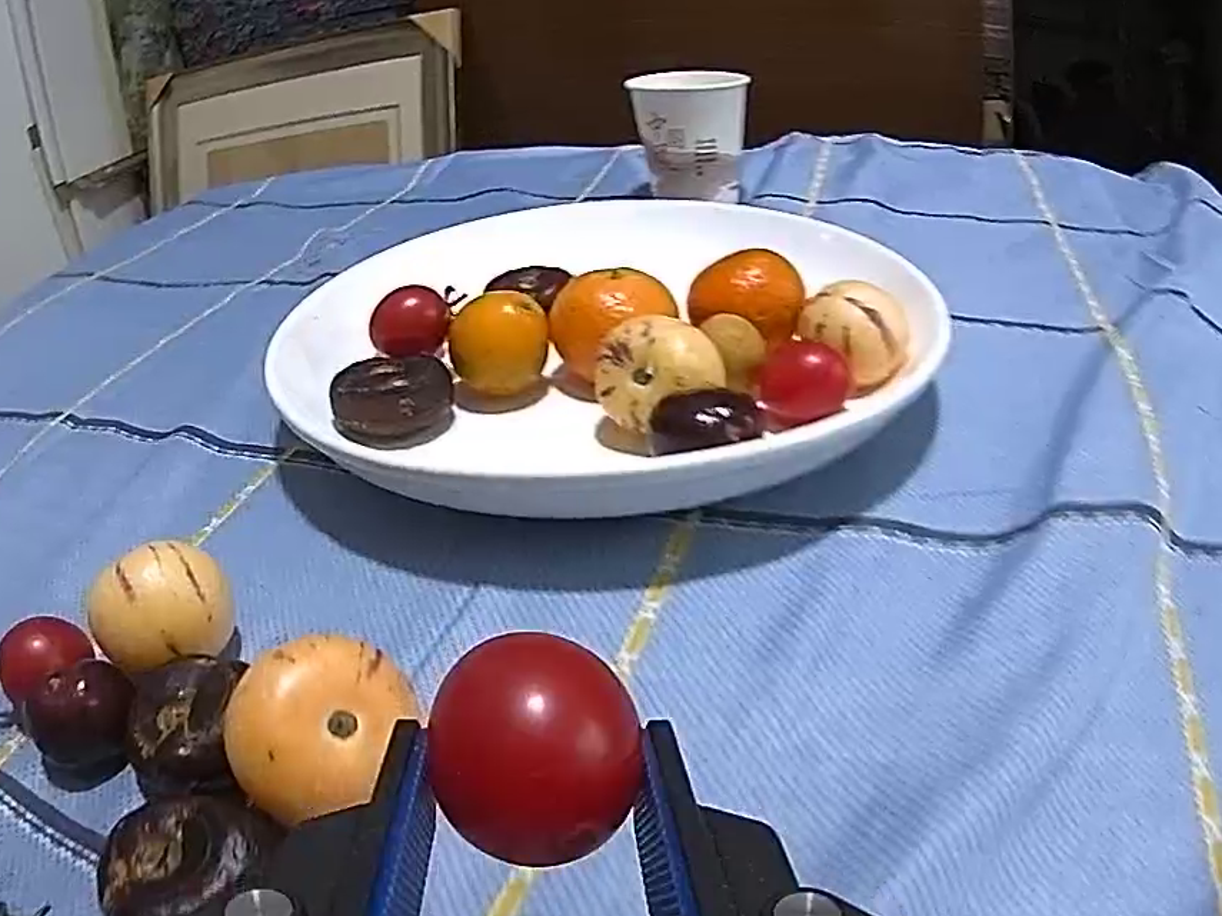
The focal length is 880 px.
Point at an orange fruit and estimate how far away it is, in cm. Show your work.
Pixel: (605, 296)
Opposite edges: (556, 351), (651, 276)
Span in pixels = √((651 − 556)² + (351 − 276)²) = 121 px
Actual span ≈ 4.4 cm
Distance = focal length × actual span ÷ span in pixels = 880 × 4.4 ÷ 121 = 32.0 cm
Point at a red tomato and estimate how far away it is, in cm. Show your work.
Pixel: (533, 735)
Opposite edges: (534, 633), (534, 865)
Span in pixels = 865 − 633 = 232 px
Actual span ≈ 3.1 cm
Distance = focal length × actual span ÷ span in pixels = 880 × 3.1 ÷ 232 = 11.8 cm
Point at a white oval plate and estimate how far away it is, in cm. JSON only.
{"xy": [549, 470], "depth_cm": 22.8}
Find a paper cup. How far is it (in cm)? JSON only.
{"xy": [692, 109], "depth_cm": 46.1}
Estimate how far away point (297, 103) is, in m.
1.359
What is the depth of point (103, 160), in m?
1.451
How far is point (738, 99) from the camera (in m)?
0.466
